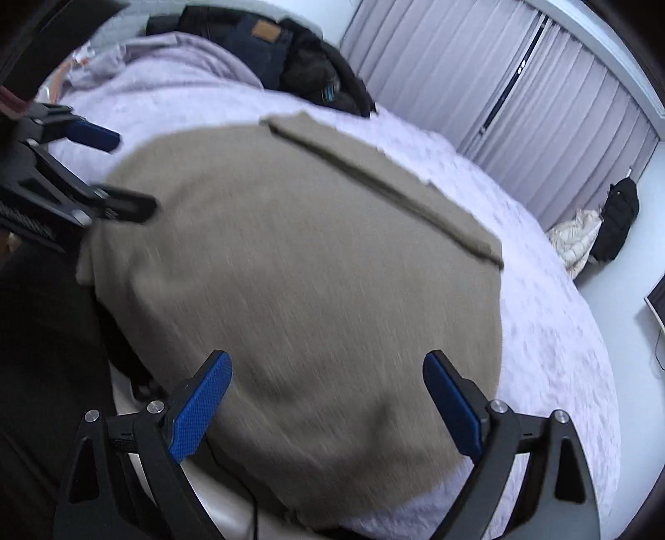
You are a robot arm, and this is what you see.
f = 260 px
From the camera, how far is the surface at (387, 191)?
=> 30.0 cm
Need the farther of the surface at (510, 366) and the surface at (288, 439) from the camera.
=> The surface at (510, 366)
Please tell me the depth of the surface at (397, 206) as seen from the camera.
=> 29.8 cm
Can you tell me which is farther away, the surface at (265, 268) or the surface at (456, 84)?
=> The surface at (456, 84)
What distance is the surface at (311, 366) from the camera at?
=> 13.1 cm
